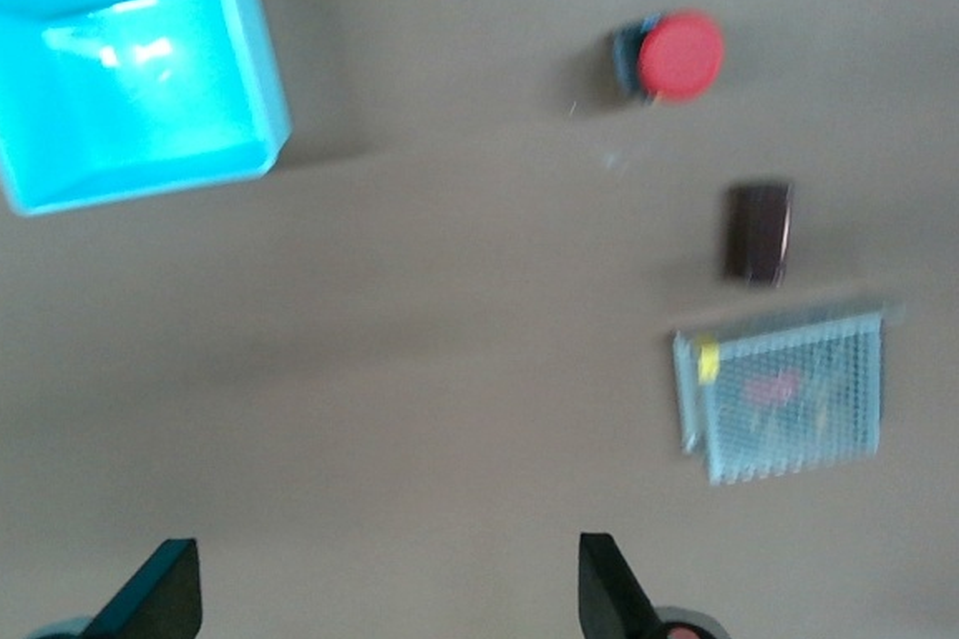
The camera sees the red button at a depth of three hundred one millimetres.
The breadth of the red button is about thirty-nine millimetres.
